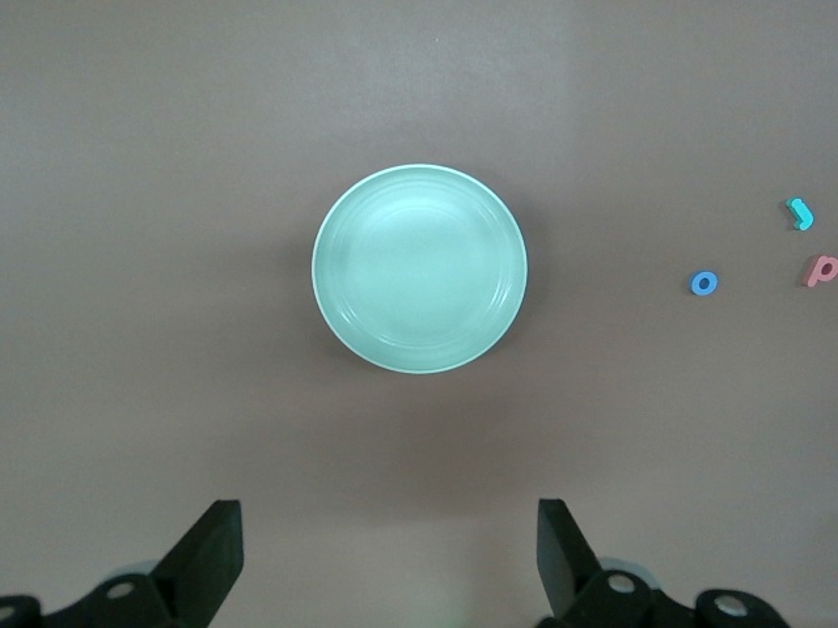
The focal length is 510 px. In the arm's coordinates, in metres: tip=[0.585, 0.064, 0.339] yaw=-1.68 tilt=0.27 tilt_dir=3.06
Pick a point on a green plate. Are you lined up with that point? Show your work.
Green plate: pixel (420, 258)
Going straight down, the gripper lands at: (408, 259)
Error right in the image ≈ 0.012 m
Error up in the image ≈ 0.001 m
Image right, in the arm's axes = (cos(yaw), sin(yaw)) = (cos(-1.68), sin(-1.68)) = (-0.109, -0.994)
Image up, in the arm's axes = (-sin(yaw), cos(yaw)) = (0.994, -0.109)
Move = error right × image right + error up × image up = 0.012 × (-0.109, -0.994) + 0.001 × (0.994, -0.109) = (0.000, -0.012) m
Goal = tip + move = (0.585, 0.064) + (0.000, -0.012) = (0.585, 0.052) m
Length of the move = √(0.000² + (-0.012)²) = 0.012 m
Lined up (within 0.02 m)? 0.012 < 0.02, so yes
